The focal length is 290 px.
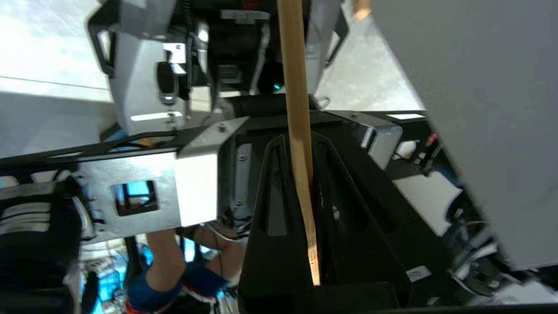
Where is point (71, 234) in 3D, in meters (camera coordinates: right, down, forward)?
(-0.226, 0.084, 0.311)

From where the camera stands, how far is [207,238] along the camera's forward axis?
1.413 m

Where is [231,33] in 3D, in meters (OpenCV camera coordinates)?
(-0.107, -0.272, 0.641)

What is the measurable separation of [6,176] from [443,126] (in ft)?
1.320

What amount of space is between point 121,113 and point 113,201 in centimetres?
42.8

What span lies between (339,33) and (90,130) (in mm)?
918

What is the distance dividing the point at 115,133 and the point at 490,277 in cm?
115.7

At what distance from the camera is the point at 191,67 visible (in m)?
0.717

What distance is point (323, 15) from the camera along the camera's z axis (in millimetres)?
641

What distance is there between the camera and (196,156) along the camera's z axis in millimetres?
365

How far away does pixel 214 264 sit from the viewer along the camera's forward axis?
1.342 meters

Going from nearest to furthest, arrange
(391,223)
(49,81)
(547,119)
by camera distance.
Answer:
(547,119), (391,223), (49,81)

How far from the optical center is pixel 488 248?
0.508 meters

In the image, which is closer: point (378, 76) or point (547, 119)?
point (547, 119)

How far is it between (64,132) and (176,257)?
24.08 inches

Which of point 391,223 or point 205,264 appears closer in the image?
point 391,223

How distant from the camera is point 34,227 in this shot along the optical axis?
0.935 ft

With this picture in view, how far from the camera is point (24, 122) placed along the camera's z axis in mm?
930

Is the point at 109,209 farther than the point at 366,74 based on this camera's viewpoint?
No

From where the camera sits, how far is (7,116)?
891 millimetres

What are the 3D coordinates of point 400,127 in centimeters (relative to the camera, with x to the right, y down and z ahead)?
(19.7, -4.8, 48.0)

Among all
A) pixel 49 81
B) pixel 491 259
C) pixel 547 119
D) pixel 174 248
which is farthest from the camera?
pixel 174 248

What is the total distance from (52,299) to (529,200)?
0.363 metres
